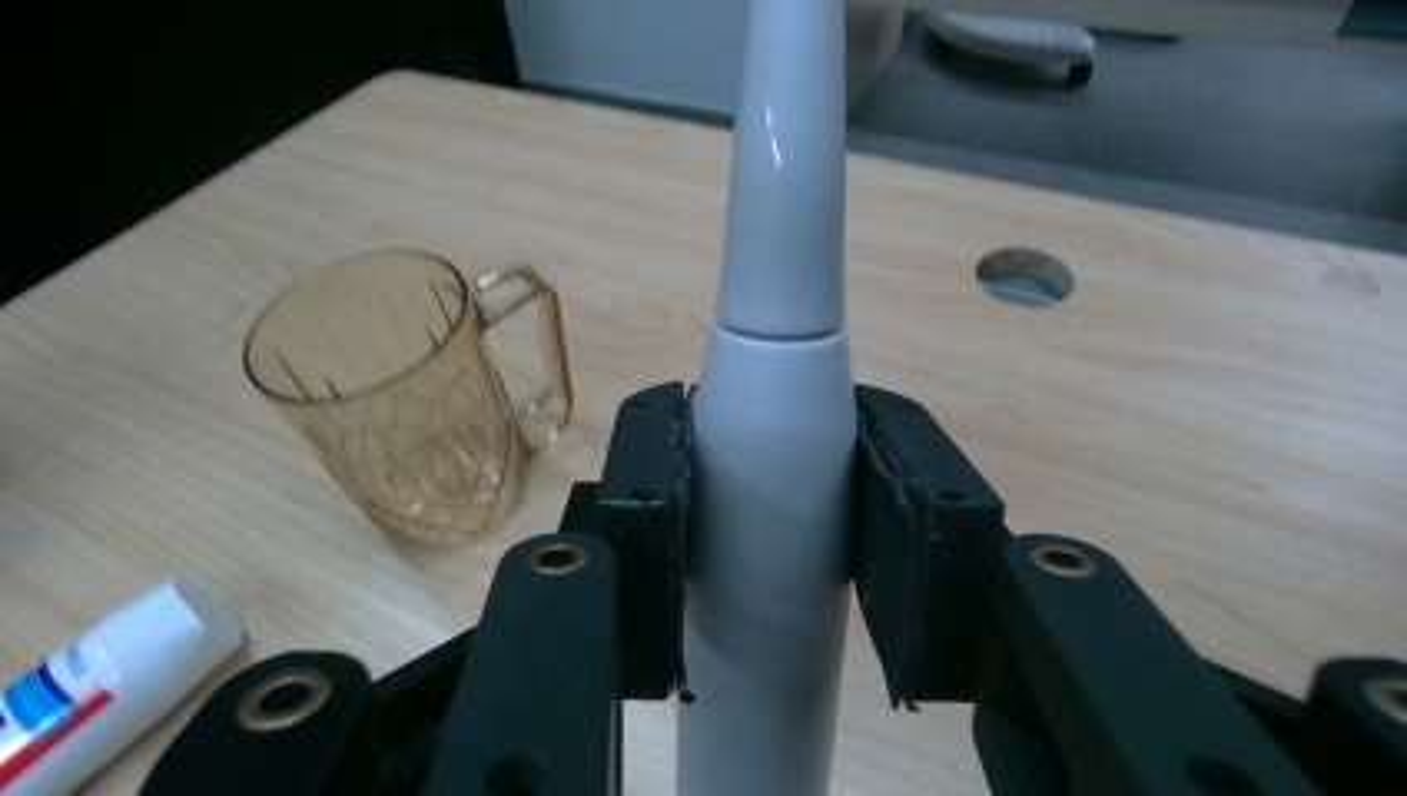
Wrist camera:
object width the cup: 10.0 cm
the white electric toothbrush observed depth: 8.6 cm
the white tube at [94, 694] camera range: 23.6 cm
the cup range from camera: 24.1 cm
